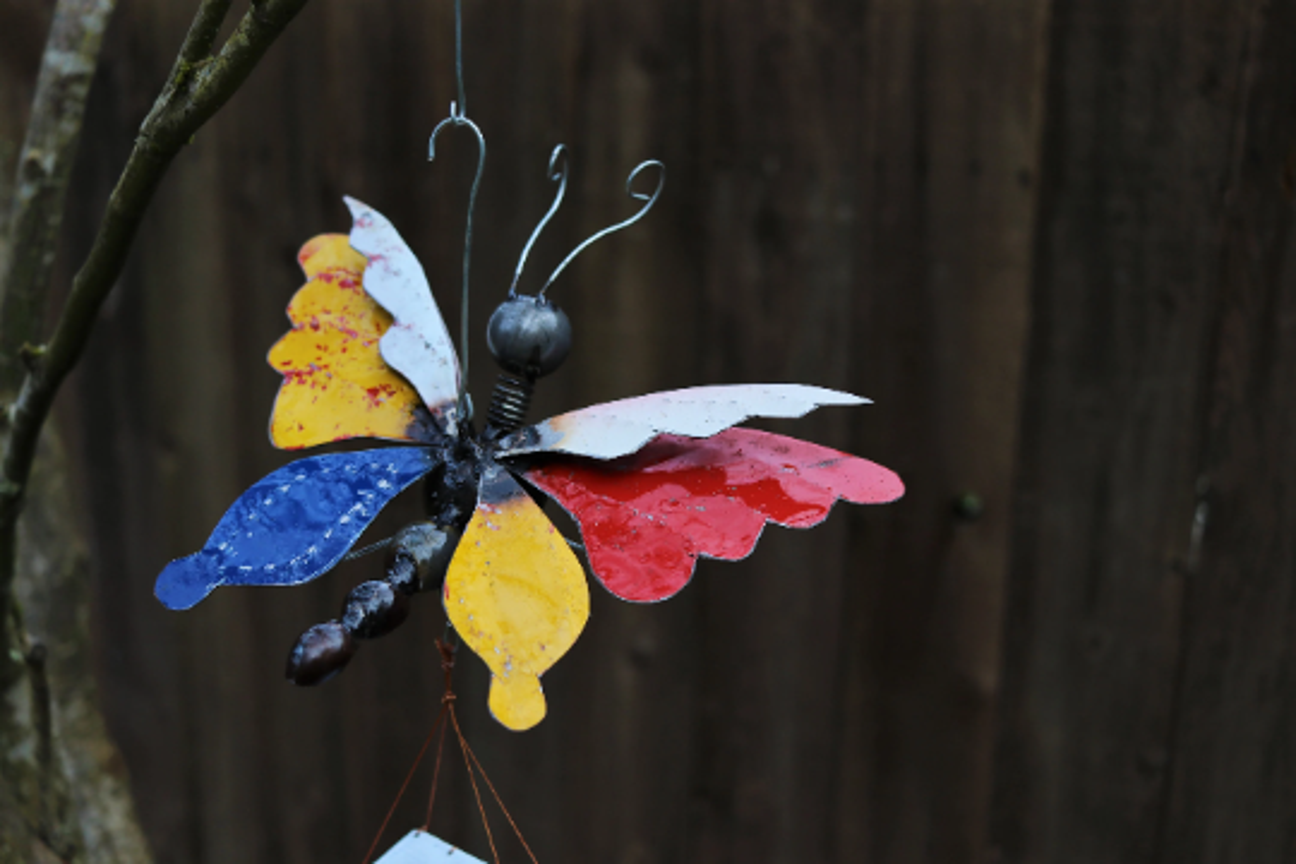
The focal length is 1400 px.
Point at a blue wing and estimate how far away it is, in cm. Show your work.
Pixel: (294, 522)
Endpoints: (159, 598), (430, 450)
Apparent size = √((430 - 159)² + (598 - 450)²) = 309 px
True size ≈ 11.2 cm
Depth = focal length · true size / apparent size = 1400 · 11.2 / 309 = 50.7 cm
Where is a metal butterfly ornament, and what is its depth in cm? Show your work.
Pixel: (495, 474)
Endpoints: (250, 488), (898, 495)
Apparent size = √((898 - 250)² + (495 - 488)²) = 648 px
True size ≈ 24.0 cm
Depth = focal length · true size / apparent size = 1400 · 24.0 / 648 = 51.9 cm
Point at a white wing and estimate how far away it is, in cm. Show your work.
Pixel: (666, 418)
Endpoints: (498, 452), (867, 399)
Apparent size = √((867 - 498)² + (452 - 399)²) = 373 px
True size ≈ 13.8 cm
Depth = focal length · true size / apparent size = 1400 · 13.8 / 373 = 51.8 cm
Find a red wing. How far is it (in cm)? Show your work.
Pixel: (699, 502)
Endpoints: (579, 522), (891, 474)
Apparent size = √((891 - 579)² + (522 - 474)²) = 316 px
True size ≈ 11.5 cm
Depth = focal length · true size / apparent size = 1400 · 11.5 / 316 = 50.9 cm
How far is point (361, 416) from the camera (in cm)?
56.8
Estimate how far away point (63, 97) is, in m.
0.71
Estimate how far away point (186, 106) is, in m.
0.52
